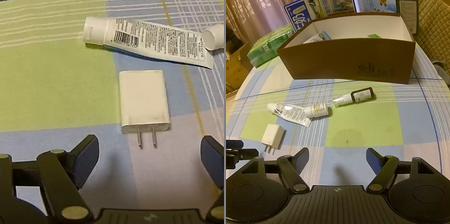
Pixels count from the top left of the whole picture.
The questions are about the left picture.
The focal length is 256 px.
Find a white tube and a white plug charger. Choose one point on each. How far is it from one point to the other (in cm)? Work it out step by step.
White tube: at (150, 38), depth ≈ 26.6 cm
White plug charger: at (144, 101), depth ≈ 21.8 cm
Gap across the image ≈ 6.2 cm
Depth gap = 26.6 - 21.8 = 4.8 cm
Distance = √(gap across the image² + depth gap²) = √(6.2² + 4.8²) = 7.8 cm
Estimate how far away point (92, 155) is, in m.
0.127
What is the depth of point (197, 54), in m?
0.271
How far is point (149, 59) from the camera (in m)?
0.267
